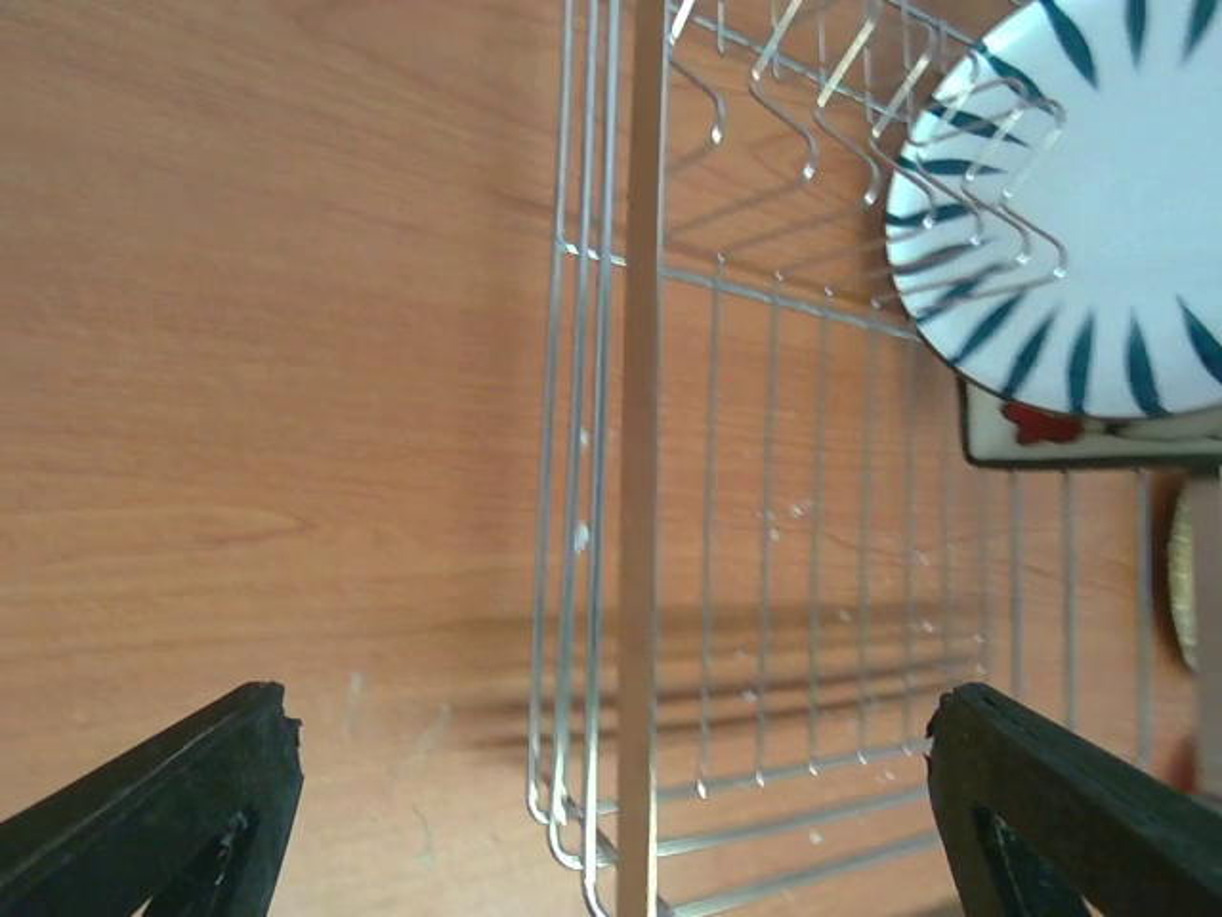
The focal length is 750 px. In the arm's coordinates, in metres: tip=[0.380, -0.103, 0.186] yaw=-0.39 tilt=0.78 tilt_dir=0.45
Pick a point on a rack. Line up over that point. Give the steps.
Rack: at (766, 514)
Where the gripper would land: (321, 624)
Error right in the picture ≈ 0.188 m
Error up in the picture ≈ 0.039 m
Picture right, in the arm's axes = (cos(yaw), sin(yaw)) = (cos(-0.39), sin(-0.39)) = (0.925, -0.380)
Picture up, in the arm's axes = (-sin(yaw), cos(yaw)) = (0.380, 0.925)
Move = error right × picture right + error up × picture up = 0.188 × (0.925, -0.380) + 0.039 × (0.380, 0.925) = (0.189, -0.035) m
Goal = tip + move = (0.380, -0.103) + (0.189, -0.035) = (0.569, -0.138) m
Length of the move = √(0.189² + (-0.035)²) = 0.192 m
Lined up already (within 0.02 m)? 0.192 ≥ 0.02, so no
